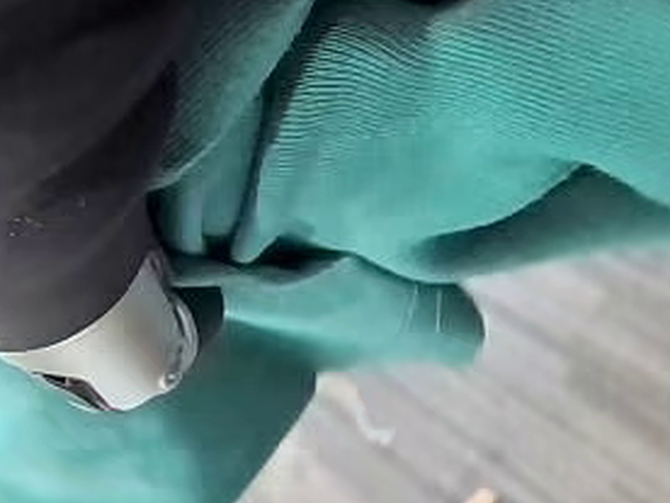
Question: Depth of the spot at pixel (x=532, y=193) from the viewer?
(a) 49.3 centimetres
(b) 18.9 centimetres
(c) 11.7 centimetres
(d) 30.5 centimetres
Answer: c

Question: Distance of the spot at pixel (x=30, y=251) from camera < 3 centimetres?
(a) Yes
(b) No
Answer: b

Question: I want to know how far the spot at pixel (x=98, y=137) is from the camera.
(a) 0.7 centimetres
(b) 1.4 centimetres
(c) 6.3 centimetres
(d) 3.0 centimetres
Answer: c

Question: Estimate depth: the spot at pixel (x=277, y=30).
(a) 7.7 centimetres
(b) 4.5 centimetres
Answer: a

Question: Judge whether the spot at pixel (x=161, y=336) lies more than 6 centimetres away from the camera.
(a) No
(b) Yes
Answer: b

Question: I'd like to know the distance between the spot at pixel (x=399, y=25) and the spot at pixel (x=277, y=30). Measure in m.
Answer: 0.018 metres

